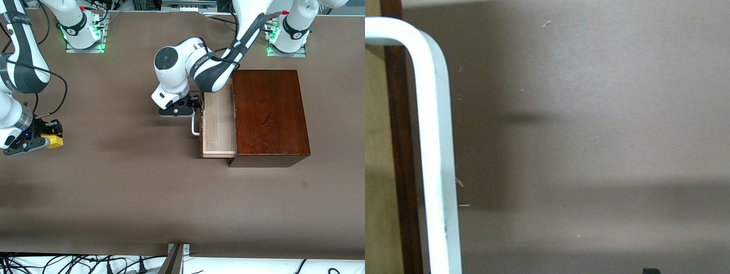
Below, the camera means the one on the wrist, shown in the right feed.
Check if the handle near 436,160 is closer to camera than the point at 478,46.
Yes

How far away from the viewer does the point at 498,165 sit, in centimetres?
Approximately 28 cm

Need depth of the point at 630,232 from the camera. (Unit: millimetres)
Approximately 257 mm

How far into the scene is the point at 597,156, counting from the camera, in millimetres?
Approximately 259 mm

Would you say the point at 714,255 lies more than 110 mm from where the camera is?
Yes

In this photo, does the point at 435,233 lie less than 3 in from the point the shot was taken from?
No

